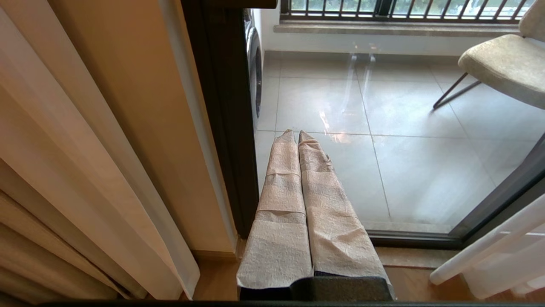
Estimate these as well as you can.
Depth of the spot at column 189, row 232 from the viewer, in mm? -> Roughly 1032 millimetres.
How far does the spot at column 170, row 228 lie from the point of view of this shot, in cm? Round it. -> About 85 centimetres.
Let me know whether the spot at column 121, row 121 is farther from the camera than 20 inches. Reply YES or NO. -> YES
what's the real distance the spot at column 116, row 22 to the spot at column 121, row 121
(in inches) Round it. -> Roughly 9 inches.
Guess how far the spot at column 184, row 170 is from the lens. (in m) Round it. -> It's roughly 0.74 metres from the lens.
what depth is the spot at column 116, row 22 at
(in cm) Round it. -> Approximately 44 centimetres.
